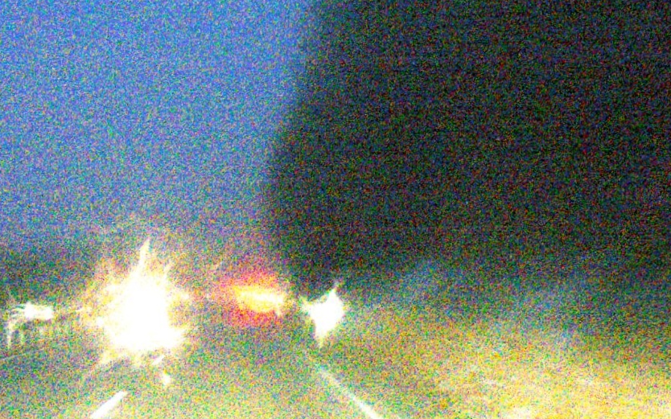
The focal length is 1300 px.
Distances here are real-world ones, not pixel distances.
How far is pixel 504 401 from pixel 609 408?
3247 mm

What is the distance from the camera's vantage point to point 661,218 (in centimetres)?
1831

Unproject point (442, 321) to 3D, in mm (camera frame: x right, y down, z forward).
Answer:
(2167, 2158, 26375)

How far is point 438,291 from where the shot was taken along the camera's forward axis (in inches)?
1268

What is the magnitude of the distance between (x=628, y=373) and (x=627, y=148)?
37.1ft

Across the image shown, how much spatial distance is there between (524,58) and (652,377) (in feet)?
55.3

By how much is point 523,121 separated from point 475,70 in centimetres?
252

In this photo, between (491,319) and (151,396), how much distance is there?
19.9 ft

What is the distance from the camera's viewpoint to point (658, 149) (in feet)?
56.0

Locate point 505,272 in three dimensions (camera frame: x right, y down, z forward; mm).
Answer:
(3505, 1244, 27123)

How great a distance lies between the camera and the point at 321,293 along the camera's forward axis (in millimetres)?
38467

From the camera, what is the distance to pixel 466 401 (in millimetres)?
15831

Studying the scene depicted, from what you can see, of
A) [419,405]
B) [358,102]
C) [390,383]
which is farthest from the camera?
[358,102]

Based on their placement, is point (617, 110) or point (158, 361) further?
point (158, 361)

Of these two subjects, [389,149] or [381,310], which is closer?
[381,310]

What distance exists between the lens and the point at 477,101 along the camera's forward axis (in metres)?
29.8

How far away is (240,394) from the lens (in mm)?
19023

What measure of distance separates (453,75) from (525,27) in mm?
5204

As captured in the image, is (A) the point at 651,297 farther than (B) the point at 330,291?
No

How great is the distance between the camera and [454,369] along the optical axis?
19.5 metres

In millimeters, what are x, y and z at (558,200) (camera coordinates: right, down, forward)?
(4032, -133, 23992)

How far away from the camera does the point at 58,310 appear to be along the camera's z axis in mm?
39552

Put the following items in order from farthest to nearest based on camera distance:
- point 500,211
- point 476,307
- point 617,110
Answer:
1. point 500,211
2. point 476,307
3. point 617,110
